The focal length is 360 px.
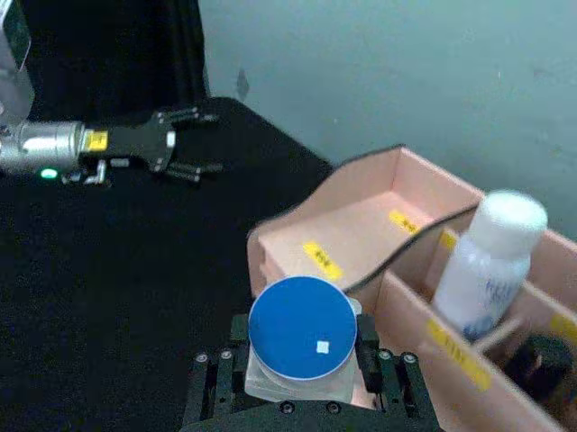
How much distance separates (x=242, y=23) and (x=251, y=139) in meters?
0.249

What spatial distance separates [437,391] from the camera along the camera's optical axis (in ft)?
0.855

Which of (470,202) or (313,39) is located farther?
(313,39)

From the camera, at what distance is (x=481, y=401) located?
0.735ft

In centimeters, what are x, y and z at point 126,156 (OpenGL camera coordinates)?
(-17.2, 6.5, -38.1)

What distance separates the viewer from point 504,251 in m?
0.201

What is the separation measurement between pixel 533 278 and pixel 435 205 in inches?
4.21

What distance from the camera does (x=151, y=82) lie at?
3.061 ft

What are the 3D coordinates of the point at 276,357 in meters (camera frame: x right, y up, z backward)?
(-0.004, -0.059, -0.147)

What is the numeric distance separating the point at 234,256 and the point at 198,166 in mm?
122

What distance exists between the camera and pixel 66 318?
0.368 m

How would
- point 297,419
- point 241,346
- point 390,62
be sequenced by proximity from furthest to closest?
1. point 390,62
2. point 241,346
3. point 297,419

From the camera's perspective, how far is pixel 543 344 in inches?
8.20

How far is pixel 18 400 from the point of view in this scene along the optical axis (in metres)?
0.302

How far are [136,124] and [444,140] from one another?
0.623m

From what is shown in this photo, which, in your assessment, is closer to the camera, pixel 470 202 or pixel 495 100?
pixel 470 202

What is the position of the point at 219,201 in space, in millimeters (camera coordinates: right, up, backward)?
(-102, 23, -539)

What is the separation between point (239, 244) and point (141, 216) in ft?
0.514

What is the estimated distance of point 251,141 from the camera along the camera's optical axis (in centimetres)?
69.7

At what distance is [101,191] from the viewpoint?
55.5 centimetres

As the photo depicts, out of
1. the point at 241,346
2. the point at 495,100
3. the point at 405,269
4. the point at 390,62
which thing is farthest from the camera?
the point at 390,62

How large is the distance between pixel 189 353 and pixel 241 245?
0.519 feet

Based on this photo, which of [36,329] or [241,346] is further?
[36,329]
